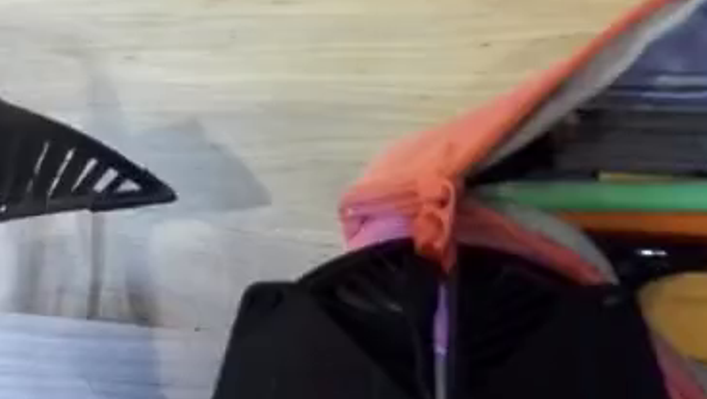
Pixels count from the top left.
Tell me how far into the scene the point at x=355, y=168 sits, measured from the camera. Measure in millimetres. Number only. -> 290
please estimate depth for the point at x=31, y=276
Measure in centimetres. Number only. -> 33.4
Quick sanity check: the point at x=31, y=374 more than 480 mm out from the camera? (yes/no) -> No
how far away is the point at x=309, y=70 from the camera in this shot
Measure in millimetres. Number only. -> 302
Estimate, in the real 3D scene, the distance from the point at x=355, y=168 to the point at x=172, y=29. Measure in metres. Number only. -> 0.109
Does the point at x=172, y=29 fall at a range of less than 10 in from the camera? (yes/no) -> No
